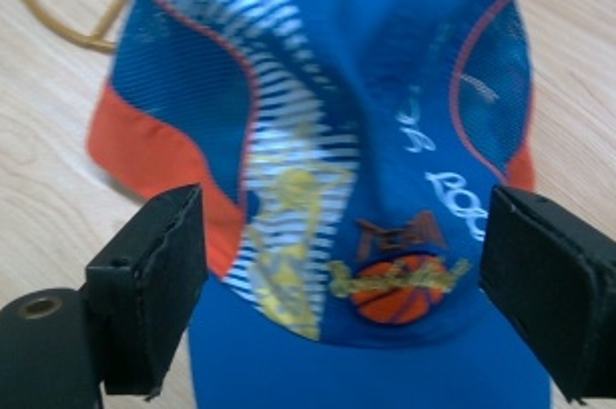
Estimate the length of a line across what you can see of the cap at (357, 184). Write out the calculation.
Actual span ≈ 19.6 cm
Endpoints: (125, 184), (532, 184)
Apparent span = 532 - 125 = 407 px
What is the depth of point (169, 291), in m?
0.077
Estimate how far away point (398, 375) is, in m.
0.162
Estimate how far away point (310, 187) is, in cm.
14.5
